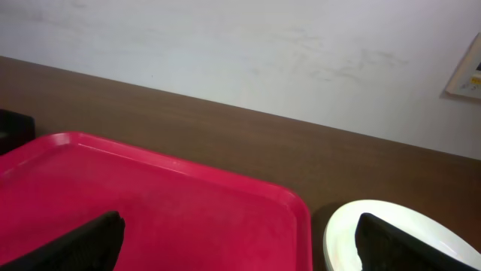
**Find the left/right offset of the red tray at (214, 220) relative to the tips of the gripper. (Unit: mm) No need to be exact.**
Left 30mm

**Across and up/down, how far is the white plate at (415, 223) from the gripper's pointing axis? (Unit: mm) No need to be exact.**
Right 228mm / down 163mm

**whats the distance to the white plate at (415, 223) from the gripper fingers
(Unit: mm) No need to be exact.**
327mm

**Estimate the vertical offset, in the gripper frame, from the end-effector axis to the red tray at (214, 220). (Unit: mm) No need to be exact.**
Down 151mm

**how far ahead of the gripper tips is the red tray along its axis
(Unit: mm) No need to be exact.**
158mm

